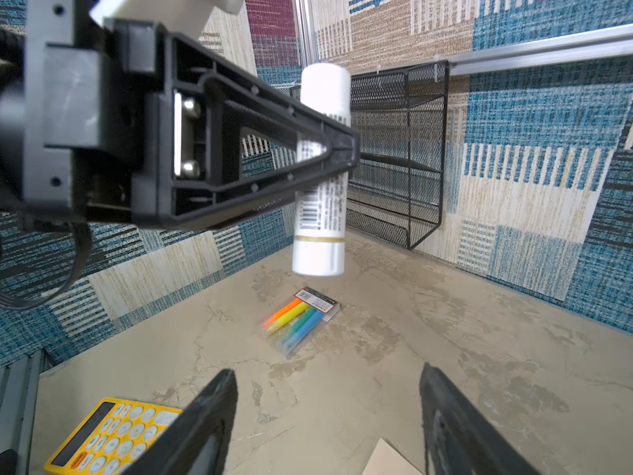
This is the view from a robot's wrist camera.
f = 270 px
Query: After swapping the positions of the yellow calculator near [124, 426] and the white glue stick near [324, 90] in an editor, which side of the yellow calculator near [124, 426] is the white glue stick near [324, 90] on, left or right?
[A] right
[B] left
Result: [B] left
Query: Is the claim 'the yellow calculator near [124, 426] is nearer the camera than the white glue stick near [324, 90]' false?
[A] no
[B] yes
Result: [B] yes
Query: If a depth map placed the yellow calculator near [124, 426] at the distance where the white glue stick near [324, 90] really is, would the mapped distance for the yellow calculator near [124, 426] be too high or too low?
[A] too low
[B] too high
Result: [A] too low
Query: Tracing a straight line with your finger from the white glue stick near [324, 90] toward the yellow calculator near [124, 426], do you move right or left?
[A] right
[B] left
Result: [B] left
